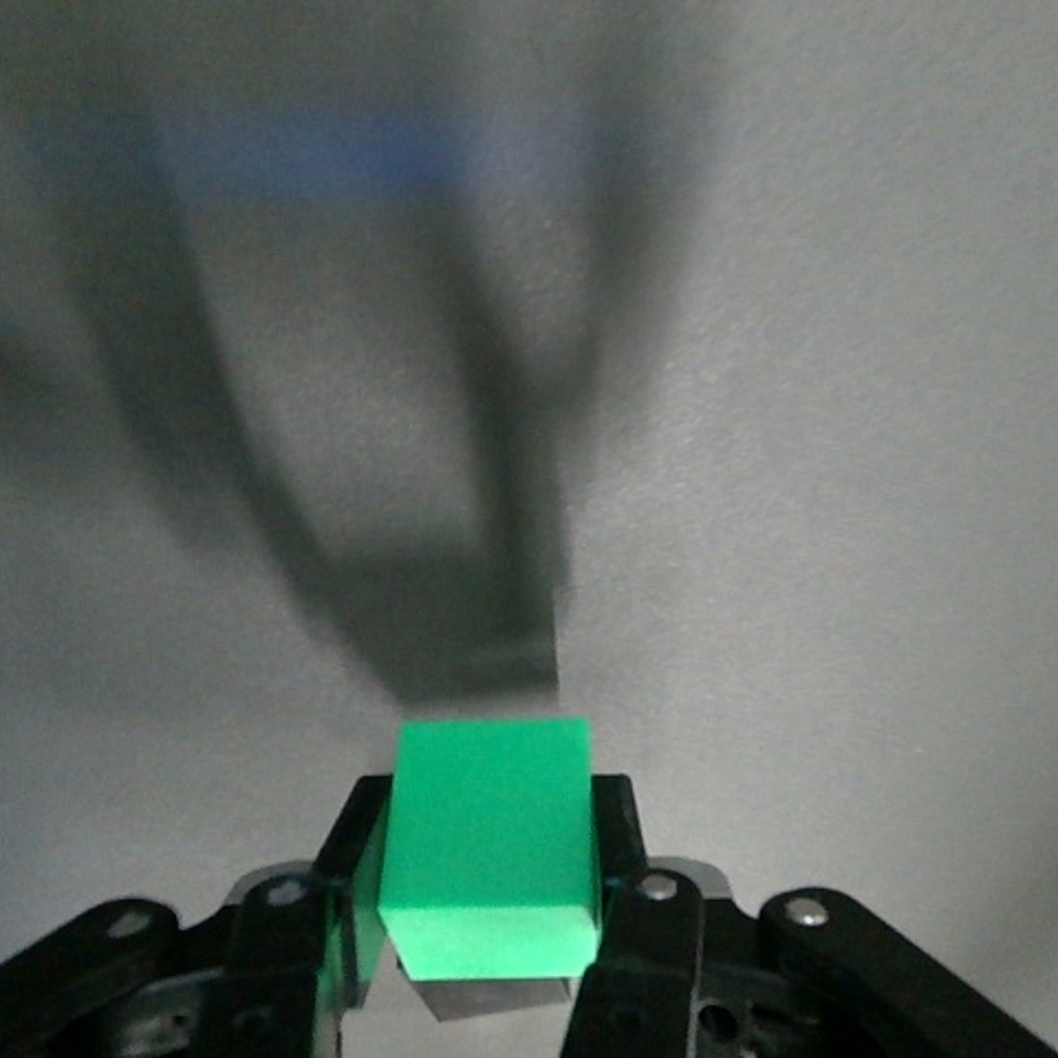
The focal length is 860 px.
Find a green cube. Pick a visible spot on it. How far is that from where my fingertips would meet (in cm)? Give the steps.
Where the fingertips would meet: at (495, 861), depth ≈ 16.4 cm
Green cube: at (490, 843), depth ≈ 13.9 cm
Ahead = object depth − fingertip depth = 13.9 − 16.4 = -2.5 cm
Right of the fingertips ≈ 0.1 cm
Down from the fingertips ≈ -1.3 cm
Distance = √(ahead² + right² + down²) = √((-2.5)² + 0.1² + (-1.3)²) = 2.8 cm
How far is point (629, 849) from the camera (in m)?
0.132
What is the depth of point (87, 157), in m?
0.108
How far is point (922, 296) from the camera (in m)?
0.130
